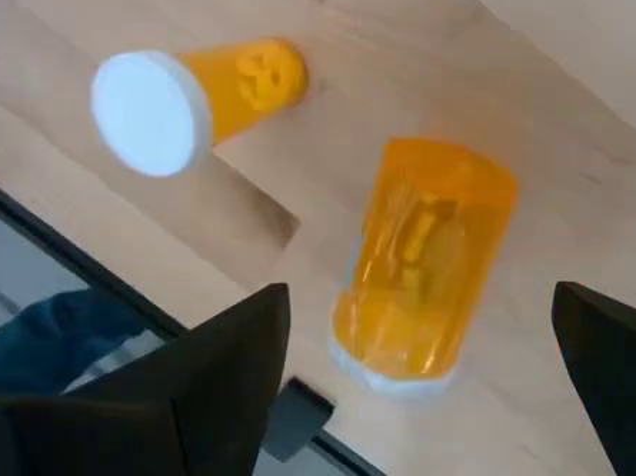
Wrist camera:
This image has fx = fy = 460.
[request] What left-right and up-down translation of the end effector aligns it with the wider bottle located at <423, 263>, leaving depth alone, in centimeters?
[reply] 0.3 cm to the right, 0.1 cm up
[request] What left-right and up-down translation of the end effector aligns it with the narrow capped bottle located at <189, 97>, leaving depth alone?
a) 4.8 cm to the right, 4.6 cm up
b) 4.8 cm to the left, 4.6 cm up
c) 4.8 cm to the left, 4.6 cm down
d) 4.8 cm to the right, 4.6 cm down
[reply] b
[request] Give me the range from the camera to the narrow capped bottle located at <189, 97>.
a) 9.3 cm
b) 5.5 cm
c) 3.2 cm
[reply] a
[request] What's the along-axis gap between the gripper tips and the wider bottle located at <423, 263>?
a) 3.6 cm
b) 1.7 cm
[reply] b
